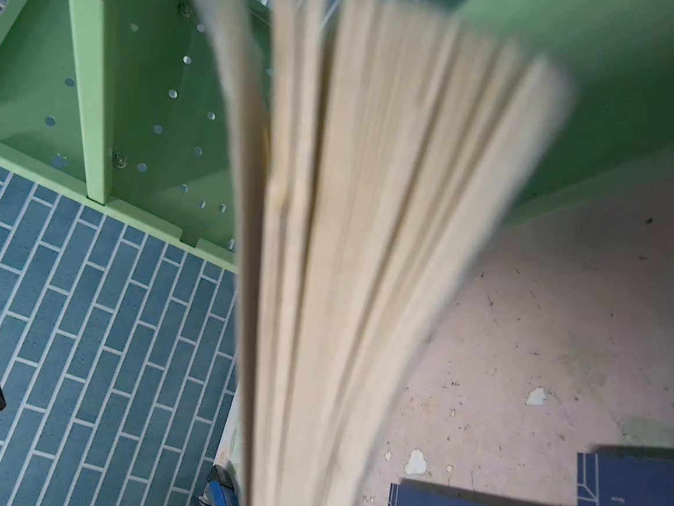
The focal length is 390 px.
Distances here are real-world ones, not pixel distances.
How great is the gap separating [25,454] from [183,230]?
0.596m

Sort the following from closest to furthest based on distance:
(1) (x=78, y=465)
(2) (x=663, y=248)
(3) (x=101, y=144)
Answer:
1. (3) (x=101, y=144)
2. (2) (x=663, y=248)
3. (1) (x=78, y=465)

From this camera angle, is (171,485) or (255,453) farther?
(171,485)

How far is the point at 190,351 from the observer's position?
28.62 inches

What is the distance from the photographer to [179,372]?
2.317ft

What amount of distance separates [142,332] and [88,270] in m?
0.145

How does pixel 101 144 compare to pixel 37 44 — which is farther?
pixel 37 44

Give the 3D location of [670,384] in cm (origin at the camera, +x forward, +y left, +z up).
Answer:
(20.7, -15.1, -5.9)

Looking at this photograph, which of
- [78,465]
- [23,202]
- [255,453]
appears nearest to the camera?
[255,453]

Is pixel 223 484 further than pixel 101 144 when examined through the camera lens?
Yes

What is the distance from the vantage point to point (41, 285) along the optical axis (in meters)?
0.616

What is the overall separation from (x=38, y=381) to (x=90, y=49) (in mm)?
676

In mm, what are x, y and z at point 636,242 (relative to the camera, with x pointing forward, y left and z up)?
(250, -160, 3)

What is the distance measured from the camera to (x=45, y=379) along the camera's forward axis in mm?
585

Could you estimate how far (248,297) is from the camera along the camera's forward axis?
2.55 inches

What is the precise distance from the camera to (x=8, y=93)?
226mm

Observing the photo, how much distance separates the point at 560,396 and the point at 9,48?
1.257 ft

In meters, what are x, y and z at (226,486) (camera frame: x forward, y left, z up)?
(0.528, 0.161, -0.321)

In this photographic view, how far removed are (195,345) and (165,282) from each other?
13.1cm

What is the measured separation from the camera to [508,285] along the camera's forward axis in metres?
0.305

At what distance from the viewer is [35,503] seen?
53.8 cm

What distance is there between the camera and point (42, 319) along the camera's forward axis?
603mm

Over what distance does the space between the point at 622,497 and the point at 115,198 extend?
0.991 feet
